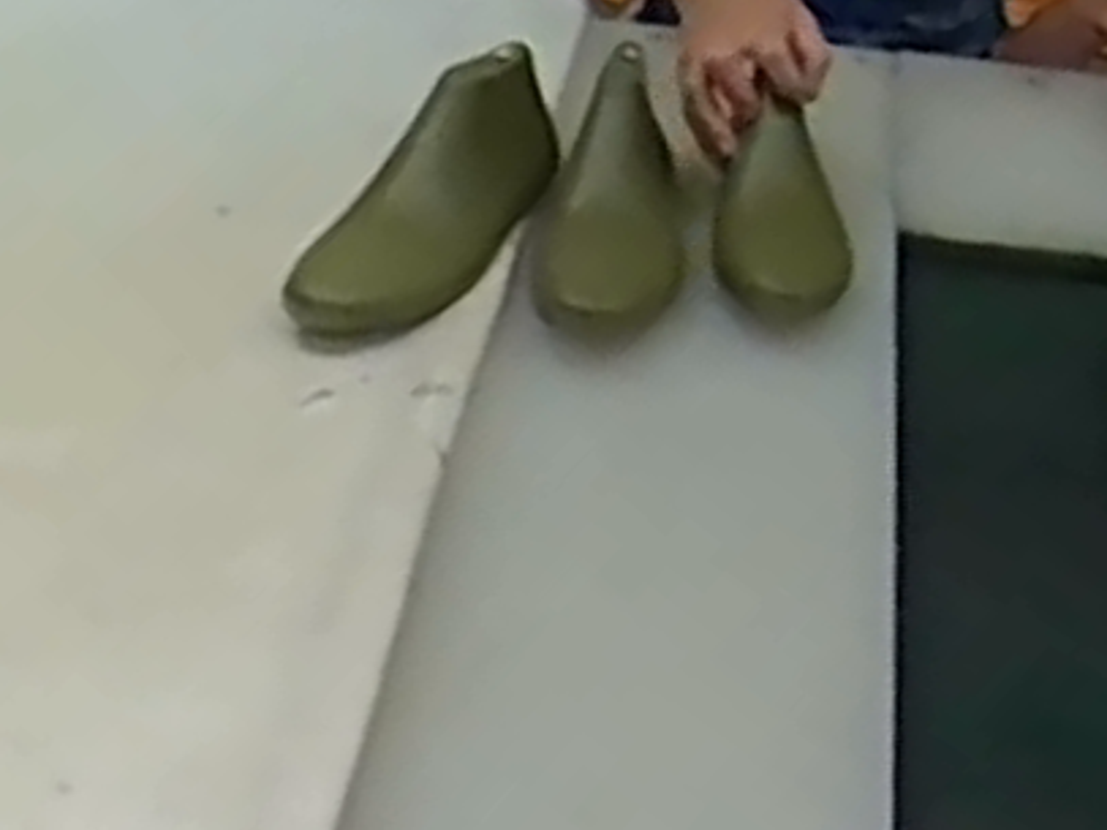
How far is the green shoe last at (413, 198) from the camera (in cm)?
116.6
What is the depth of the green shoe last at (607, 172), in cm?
117.7
